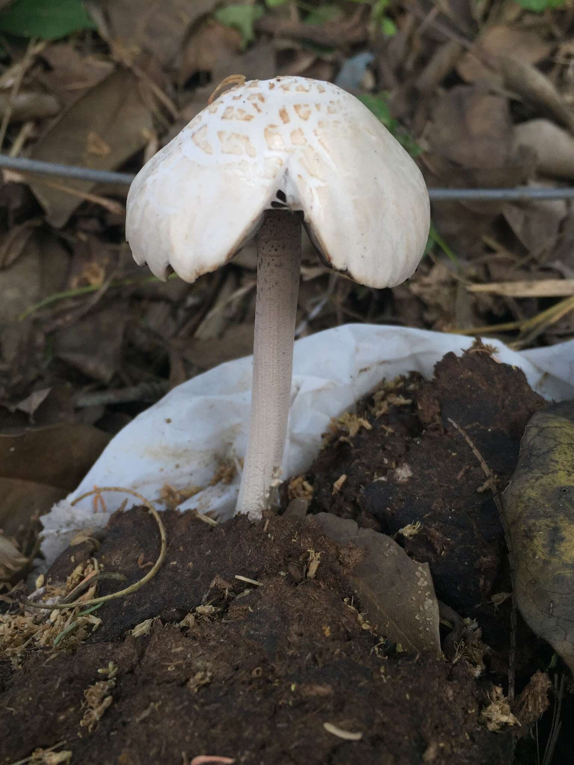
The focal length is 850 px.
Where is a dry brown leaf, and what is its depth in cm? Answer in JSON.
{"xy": [102, 120], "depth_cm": 41.0}
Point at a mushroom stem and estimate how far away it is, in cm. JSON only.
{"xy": [272, 356], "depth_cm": 25.9}
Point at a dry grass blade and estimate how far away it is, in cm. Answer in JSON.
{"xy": [135, 584], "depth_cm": 25.8}
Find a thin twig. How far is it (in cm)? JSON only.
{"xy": [504, 527], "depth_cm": 25.0}
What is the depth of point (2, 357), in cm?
38.2
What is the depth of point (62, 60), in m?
0.429
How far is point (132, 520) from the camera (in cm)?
28.8
